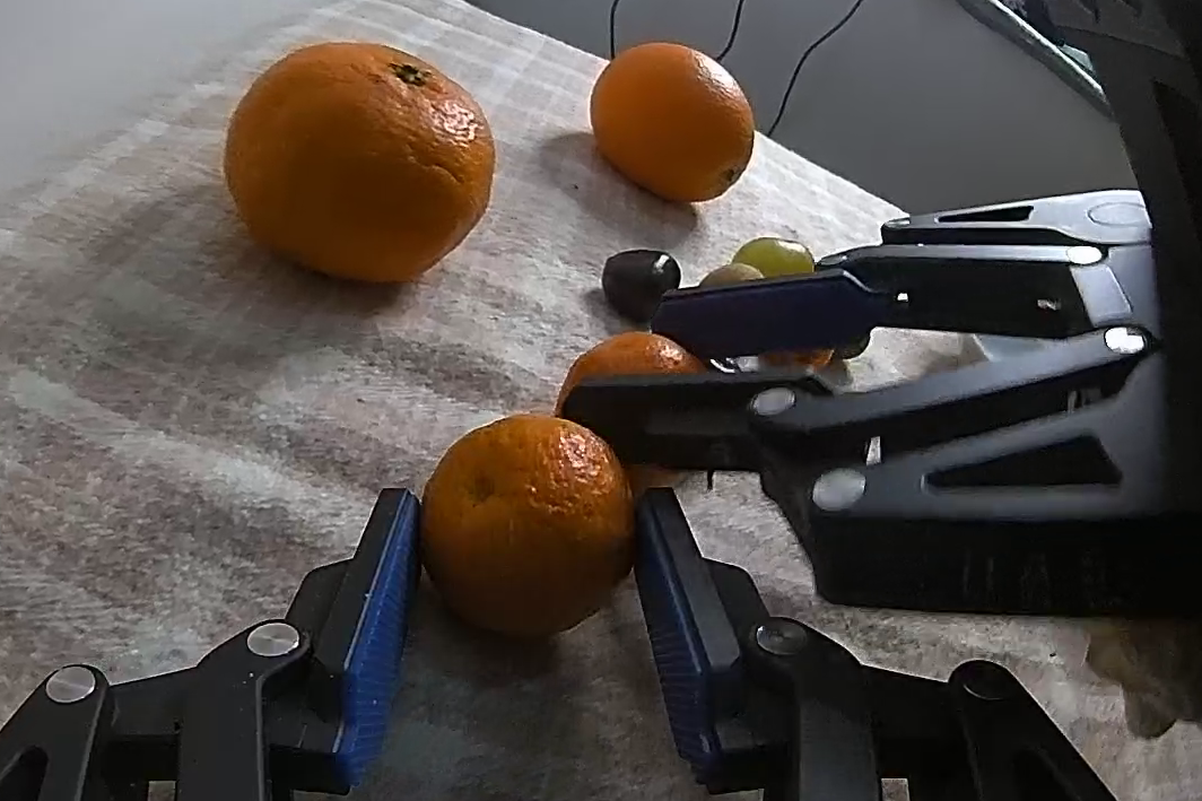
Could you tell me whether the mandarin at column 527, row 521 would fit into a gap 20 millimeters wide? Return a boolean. False
